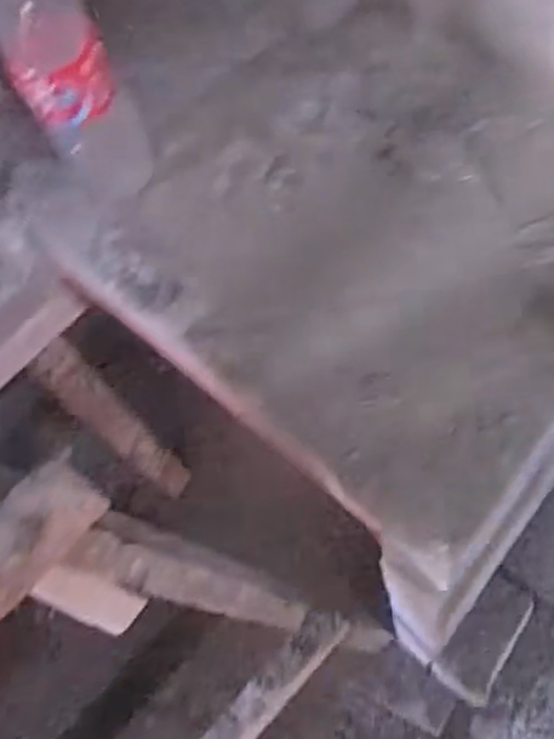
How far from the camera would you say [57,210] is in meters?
0.889

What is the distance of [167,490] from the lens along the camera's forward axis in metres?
1.633

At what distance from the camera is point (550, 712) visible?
1.387 metres

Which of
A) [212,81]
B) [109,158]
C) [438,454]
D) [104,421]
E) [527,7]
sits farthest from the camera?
[104,421]

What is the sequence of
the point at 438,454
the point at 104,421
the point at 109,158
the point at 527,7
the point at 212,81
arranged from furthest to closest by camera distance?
the point at 104,421 > the point at 212,81 > the point at 109,158 > the point at 527,7 > the point at 438,454

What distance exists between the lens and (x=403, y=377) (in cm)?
67.7

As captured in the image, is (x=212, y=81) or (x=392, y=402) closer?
(x=392, y=402)

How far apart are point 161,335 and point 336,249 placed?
0.677 ft

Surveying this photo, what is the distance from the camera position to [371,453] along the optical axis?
2.163 ft

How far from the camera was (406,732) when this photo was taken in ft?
4.620

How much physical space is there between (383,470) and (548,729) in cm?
100.9

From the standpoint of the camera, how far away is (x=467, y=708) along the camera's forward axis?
4.592ft

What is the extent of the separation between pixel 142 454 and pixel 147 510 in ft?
0.401

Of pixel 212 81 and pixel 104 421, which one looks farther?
pixel 104 421

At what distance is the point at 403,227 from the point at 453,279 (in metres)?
0.076

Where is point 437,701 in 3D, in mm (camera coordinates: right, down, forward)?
(300, 605, 1400)

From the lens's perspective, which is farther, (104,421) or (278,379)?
(104,421)

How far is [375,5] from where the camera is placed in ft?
2.859

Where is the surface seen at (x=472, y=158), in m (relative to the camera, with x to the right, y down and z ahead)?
(0.218, -0.237, 0.780)

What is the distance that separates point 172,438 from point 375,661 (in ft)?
1.976

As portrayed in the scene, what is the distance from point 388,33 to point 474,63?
13.7cm

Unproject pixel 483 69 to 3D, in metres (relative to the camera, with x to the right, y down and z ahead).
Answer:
(0.238, -0.347, 0.794)

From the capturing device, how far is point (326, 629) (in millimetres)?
1073
